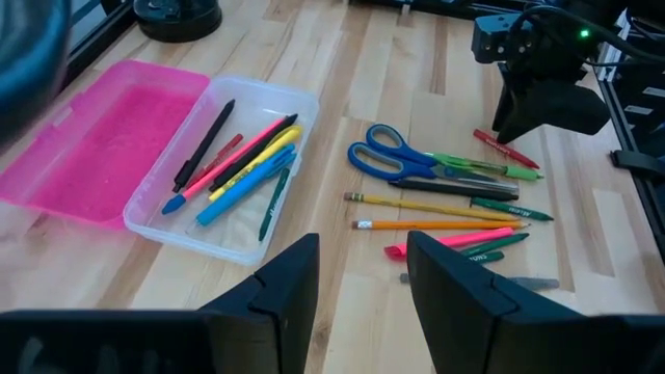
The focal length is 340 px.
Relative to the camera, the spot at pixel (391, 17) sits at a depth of 22.8 inches.
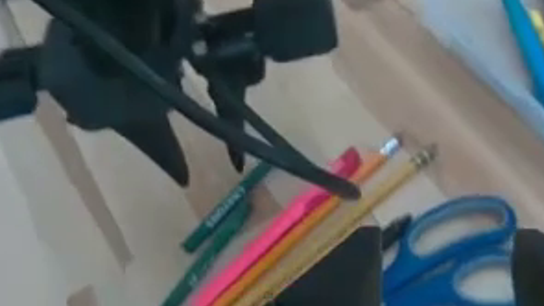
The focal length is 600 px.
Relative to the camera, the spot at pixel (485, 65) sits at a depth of 14.8 inches.
